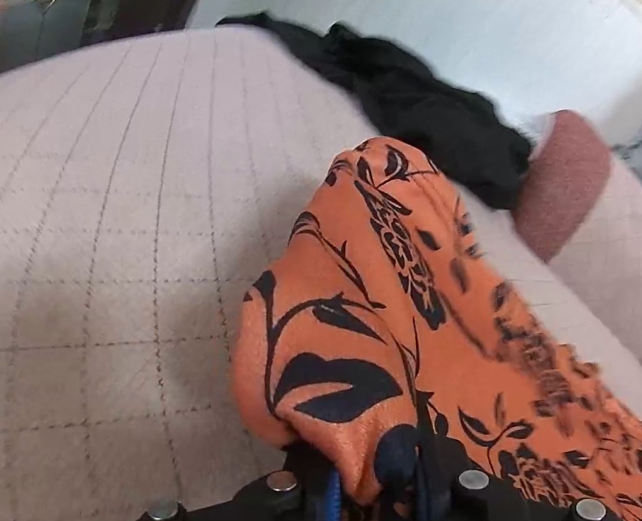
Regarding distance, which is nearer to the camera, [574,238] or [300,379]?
[300,379]

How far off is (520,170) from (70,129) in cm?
48.8

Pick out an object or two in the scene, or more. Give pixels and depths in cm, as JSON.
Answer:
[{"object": "pale quilted bed", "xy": [58, 253], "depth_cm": 14.4}, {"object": "black garment", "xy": [423, 108], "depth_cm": 39.9}, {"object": "reddish-pink bolster", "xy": [562, 177], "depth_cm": 47.3}]

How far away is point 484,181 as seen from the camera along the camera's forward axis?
42.7cm

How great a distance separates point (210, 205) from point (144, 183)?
4.1cm

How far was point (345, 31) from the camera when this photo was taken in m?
0.460

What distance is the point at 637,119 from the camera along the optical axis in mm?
532

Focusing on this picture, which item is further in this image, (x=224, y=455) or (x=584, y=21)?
(x=584, y=21)

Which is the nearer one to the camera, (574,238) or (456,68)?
(574,238)

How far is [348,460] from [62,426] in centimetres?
10.1

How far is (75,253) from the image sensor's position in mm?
149

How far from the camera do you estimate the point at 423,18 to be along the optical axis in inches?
26.03

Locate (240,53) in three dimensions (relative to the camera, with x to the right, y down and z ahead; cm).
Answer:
(-9.7, -23.7, 38.8)

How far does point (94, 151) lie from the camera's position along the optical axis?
0.194 meters

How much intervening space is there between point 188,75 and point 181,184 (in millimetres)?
159

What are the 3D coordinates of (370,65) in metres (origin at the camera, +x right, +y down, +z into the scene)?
(0.055, -0.249, 0.441)

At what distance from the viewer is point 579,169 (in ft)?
1.519

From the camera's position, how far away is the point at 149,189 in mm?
196
